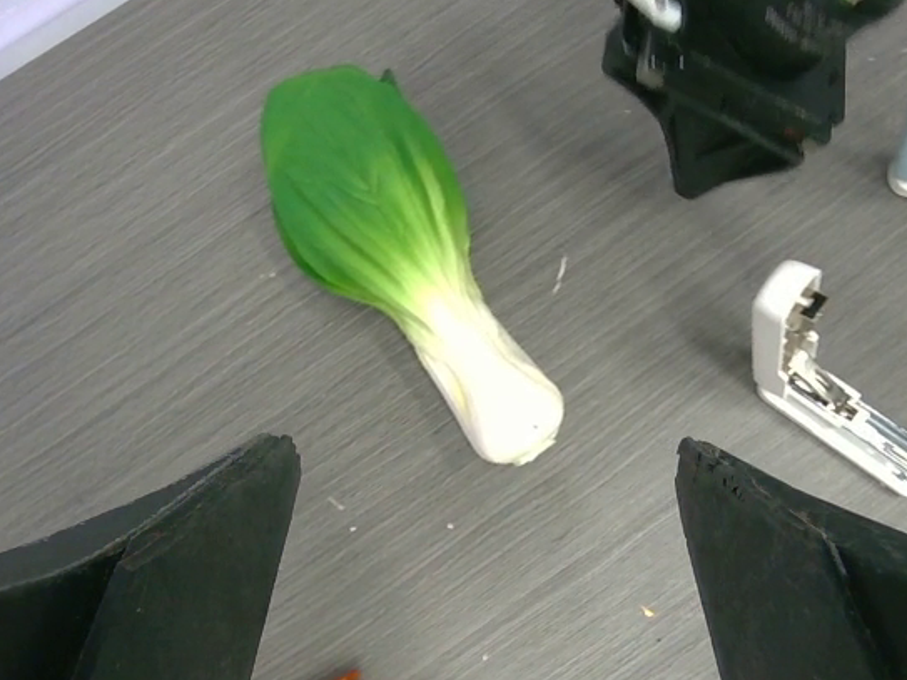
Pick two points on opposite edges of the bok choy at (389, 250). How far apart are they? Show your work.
Physical span ≈ 22.5 cm
Opposite edges: (306, 74), (488, 459)
Span in the image = √((488 − 306)² + (459 − 74)²) = 426 px
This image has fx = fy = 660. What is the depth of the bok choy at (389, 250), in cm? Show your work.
Depth = focal length × physical span ÷ span in the image = 660 × 22.5 ÷ 426 = 34.9 cm
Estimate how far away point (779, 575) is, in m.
0.097
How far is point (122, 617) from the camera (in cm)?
8.0
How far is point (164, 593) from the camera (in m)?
0.090
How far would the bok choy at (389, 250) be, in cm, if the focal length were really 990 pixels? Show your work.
Depth = focal length × physical span ÷ span in the image = 990 × 22.5 ÷ 426 = 52.3 cm
